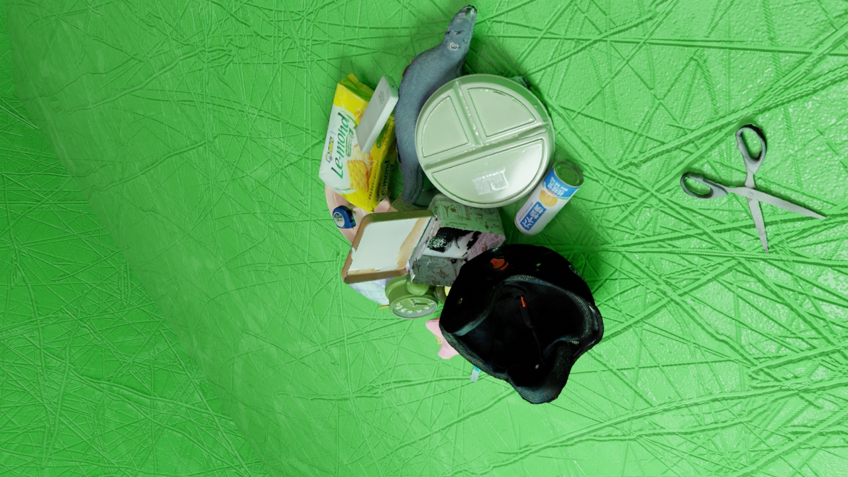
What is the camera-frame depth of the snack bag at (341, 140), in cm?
121.1
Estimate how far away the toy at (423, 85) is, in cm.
102.8
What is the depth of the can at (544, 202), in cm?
97.9
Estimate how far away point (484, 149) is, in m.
0.964
